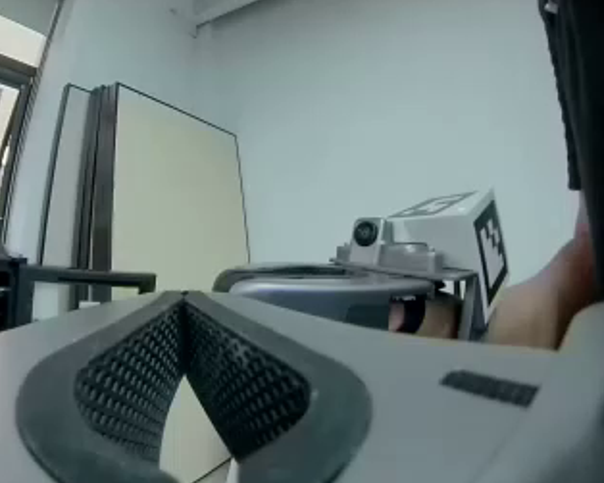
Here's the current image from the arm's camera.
distance camera the point at [39, 135]
Options: 20 inches | 13 inches | 33 inches | 53 inches
33 inches
dist the point at [120, 131] to the point at [374, 156]?
Options: 46 inches | 89 inches | 23 inches
46 inches
need distance the point at [327, 203] to the point at [39, 135]
Options: 27 inches | 56 inches
56 inches
From where the camera is, is the point at [120, 131] the more distant one compared to the point at [327, 203]?
Options: No | Yes
No
